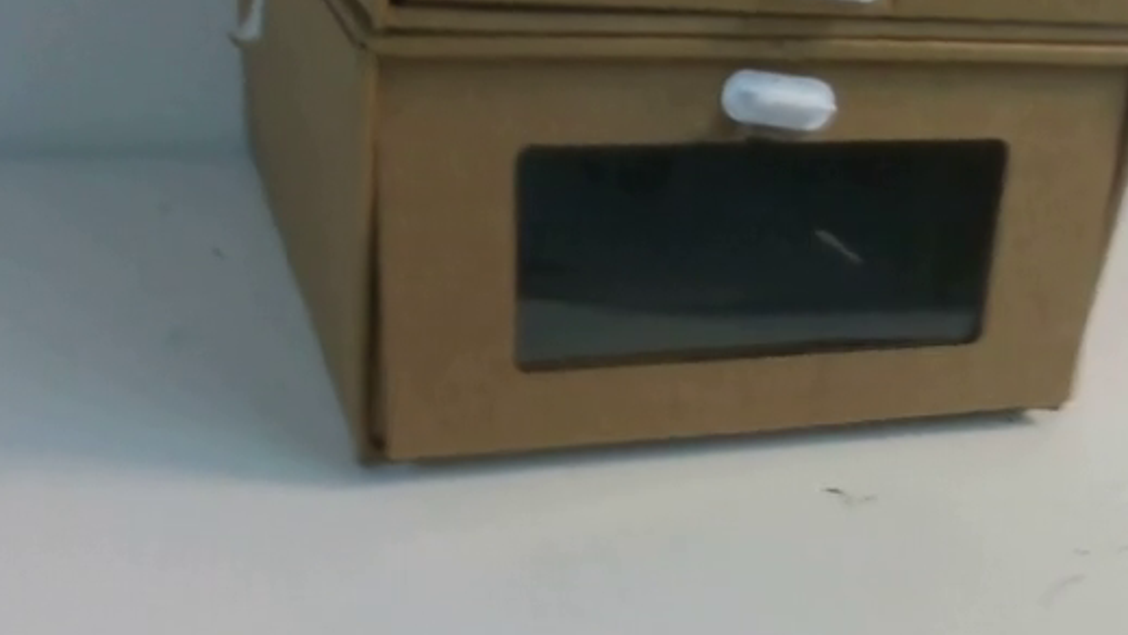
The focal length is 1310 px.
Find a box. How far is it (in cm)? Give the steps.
Pixel: (550, 253)
Endpoints: (658, 437), (705, 37)
Size in pixels = sqrt((705 - 658)^2 + (437 - 37)^2) = 403 px
True size ≈ 12.7 cm
Distance = focal length * true size / size in pixels = 1310 * 12.7 / 403 = 41.3 cm
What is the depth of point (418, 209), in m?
0.378
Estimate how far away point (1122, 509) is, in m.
0.432
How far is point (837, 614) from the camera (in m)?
0.375
